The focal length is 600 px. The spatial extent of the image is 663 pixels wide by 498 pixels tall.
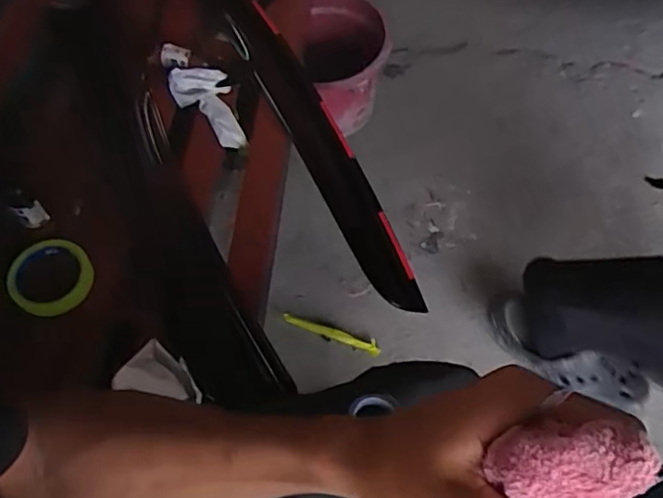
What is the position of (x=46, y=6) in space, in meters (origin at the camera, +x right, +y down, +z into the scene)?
(-0.477, -0.405, 1.002)

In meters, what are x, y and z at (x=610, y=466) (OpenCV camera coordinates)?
(0.098, 0.076, 0.211)

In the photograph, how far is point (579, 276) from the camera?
0.988 metres

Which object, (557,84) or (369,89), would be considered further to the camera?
(557,84)

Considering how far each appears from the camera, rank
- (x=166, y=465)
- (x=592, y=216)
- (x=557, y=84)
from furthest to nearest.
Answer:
1. (x=557, y=84)
2. (x=592, y=216)
3. (x=166, y=465)

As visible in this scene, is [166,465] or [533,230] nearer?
[166,465]

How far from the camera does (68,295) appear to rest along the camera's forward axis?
2.418 feet

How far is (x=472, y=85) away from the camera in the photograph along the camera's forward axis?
1.700m

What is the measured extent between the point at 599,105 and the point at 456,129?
1.326 ft

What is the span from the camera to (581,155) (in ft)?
5.451

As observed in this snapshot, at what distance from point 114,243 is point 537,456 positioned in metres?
0.693

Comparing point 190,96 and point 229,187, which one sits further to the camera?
point 229,187

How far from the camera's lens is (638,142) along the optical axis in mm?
1589

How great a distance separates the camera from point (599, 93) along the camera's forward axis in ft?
5.660

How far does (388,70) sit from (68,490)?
1649mm

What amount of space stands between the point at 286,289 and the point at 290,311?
5.2cm

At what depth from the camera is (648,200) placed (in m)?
1.518

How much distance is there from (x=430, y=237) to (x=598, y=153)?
60.7cm

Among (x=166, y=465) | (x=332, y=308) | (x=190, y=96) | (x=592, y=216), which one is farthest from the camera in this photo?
(x=592, y=216)

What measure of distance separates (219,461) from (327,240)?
971 millimetres

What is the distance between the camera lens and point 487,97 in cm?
169.3

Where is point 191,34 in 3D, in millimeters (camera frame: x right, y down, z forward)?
(-240, -366, 1023)

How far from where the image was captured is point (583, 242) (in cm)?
164.1
